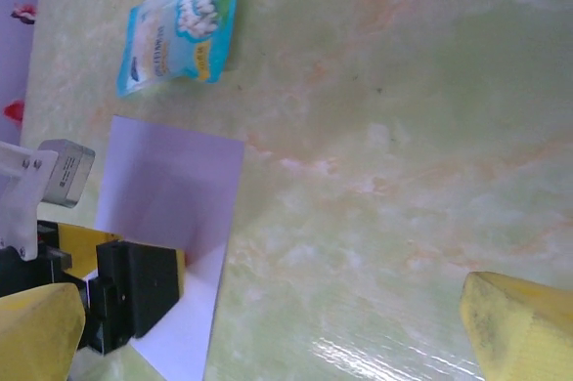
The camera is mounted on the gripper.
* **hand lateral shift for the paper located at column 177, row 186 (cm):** left by 7
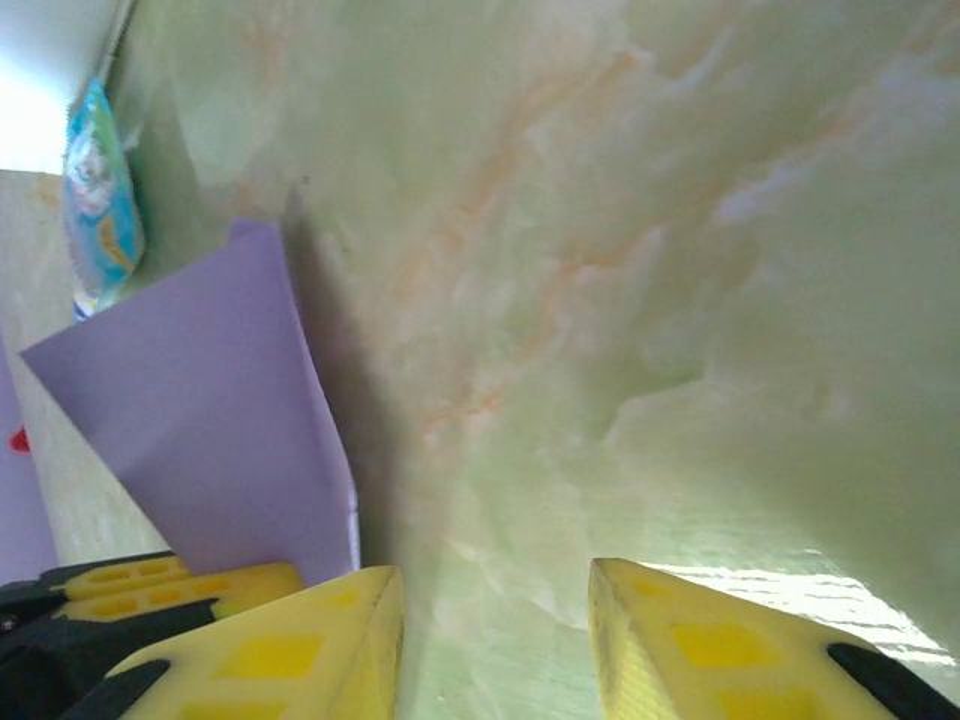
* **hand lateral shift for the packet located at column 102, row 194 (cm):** left by 17
